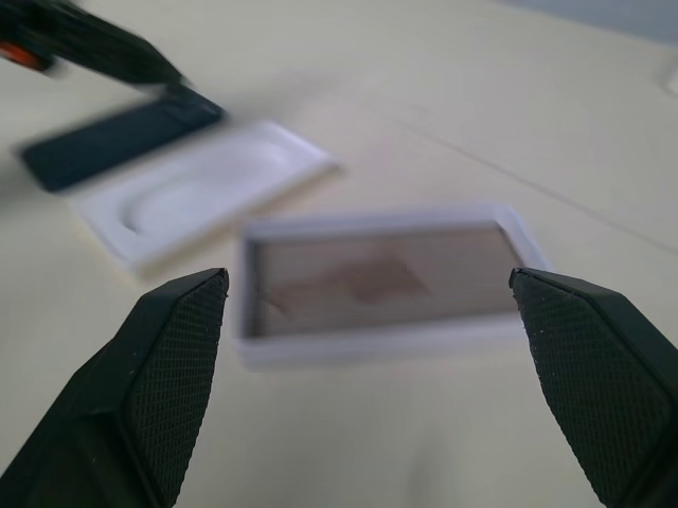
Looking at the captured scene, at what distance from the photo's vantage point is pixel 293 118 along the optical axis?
1.192 feet

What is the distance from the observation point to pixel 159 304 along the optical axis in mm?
74

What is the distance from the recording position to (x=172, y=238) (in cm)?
26.3

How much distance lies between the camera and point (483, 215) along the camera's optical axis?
27.3cm

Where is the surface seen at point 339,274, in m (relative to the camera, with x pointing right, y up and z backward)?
(0.003, -0.012, -0.239)

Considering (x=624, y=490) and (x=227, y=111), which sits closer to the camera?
(x=624, y=490)

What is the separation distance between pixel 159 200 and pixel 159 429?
0.251 metres

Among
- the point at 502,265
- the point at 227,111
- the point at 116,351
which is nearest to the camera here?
the point at 116,351

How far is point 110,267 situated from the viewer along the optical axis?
247 mm

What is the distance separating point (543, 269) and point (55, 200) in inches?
12.73

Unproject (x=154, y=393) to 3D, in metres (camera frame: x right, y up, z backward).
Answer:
(-0.027, -0.021, -0.063)

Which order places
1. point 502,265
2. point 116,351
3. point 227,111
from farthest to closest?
point 227,111
point 502,265
point 116,351

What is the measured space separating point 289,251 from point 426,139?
0.162m

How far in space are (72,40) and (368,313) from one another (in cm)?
24.7

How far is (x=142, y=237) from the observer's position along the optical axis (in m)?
0.264

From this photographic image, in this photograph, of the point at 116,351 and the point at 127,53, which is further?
the point at 127,53

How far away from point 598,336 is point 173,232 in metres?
0.248

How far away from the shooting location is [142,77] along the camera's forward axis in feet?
0.969

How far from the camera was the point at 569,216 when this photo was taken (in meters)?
0.272

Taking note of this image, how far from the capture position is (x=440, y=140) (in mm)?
337

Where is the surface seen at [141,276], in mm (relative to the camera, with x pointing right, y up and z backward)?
(-111, -13, -242)

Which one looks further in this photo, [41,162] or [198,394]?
[41,162]

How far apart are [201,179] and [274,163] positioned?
0.180ft
